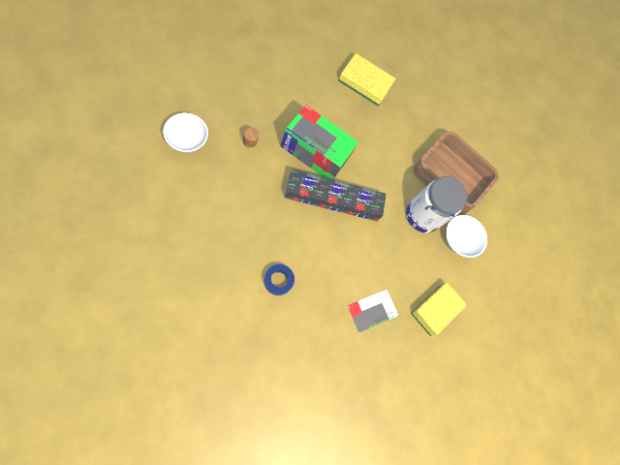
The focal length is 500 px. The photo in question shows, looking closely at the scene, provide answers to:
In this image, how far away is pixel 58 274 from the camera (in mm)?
838

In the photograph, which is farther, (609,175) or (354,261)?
(609,175)

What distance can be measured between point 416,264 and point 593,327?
395 mm

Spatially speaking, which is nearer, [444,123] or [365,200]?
[365,200]

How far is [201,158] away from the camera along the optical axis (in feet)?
3.136

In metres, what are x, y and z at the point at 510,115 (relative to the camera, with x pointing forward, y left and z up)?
(1.146, -0.460, 0.269)

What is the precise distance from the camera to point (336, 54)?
109.8 cm

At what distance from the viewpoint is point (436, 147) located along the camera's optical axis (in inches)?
42.21

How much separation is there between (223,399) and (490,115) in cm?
83.6

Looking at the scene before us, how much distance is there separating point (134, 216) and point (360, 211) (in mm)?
419

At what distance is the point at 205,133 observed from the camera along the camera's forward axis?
0.955 metres

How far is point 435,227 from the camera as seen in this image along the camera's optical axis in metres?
0.966

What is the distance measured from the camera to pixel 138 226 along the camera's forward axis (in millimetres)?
891

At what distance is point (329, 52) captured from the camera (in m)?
1.096

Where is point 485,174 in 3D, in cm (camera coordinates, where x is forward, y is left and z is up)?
(106.2, -37.5, 12.3)

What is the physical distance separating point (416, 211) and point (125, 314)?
0.559 m

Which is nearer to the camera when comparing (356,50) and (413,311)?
(413,311)

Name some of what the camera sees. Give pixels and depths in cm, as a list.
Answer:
- card (372,310): 93.1 cm
- tray (457,166): 106.9 cm
- bowl (466,236): 101.8 cm
- cylinder (250,138): 95.5 cm
